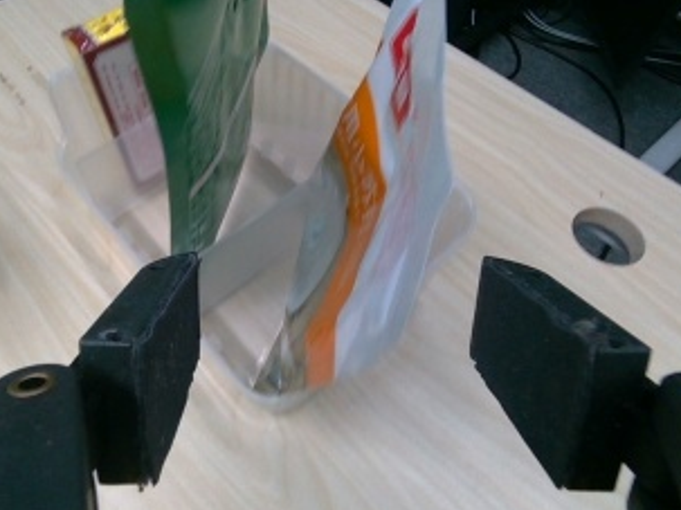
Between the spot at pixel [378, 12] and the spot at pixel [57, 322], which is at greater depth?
The spot at pixel [378, 12]
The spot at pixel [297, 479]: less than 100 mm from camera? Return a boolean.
False
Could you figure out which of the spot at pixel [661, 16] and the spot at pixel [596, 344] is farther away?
The spot at pixel [661, 16]
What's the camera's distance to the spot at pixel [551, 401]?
78 mm
